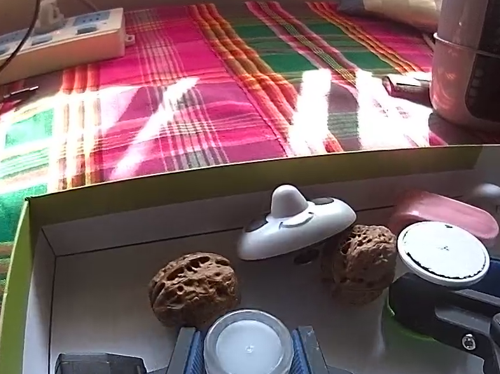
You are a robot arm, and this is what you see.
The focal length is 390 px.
**If you read the photo like a line of English text, does the shallow white box seen at (42, 251) come before or after the middle?**
before

**For a narrow frame that holds only half the photo, right or left, which half should go in so the part of the shallow white box seen at (42, 251) is excluded?**
right

